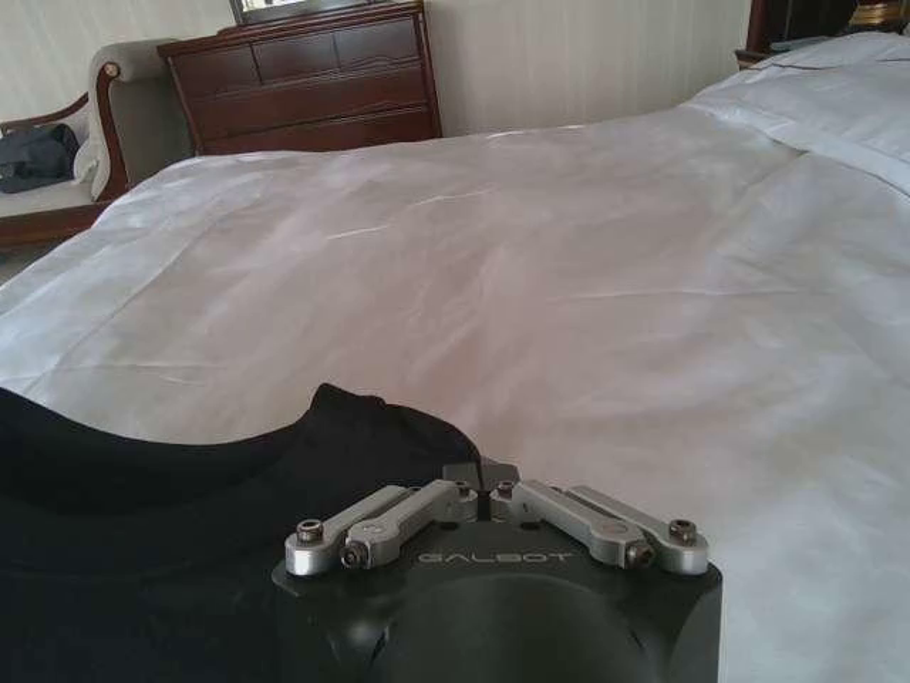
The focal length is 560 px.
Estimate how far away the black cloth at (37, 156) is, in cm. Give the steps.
Real size: about 28.1 cm
Opposite edges: (32, 128), (42, 185)
Size in the image = sqrt((42 - 32)^2 + (185 - 128)^2) = 58 px
Depth = focal length * real size / size in the image = 560 * 28.1 / 58 = 271.3 cm
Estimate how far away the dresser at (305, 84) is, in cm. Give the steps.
Real size: about 113.3 cm
Opposite edges: (182, 102), (431, 67)
Size in the image = sqrt((431 - 182)^2 + (102 - 67)^2) = 251 px
Depth = focal length * real size / size in the image = 560 * 113.3 / 251 = 252.8 cm
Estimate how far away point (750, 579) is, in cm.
25.1
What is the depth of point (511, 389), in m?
0.380
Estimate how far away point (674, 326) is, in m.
0.417
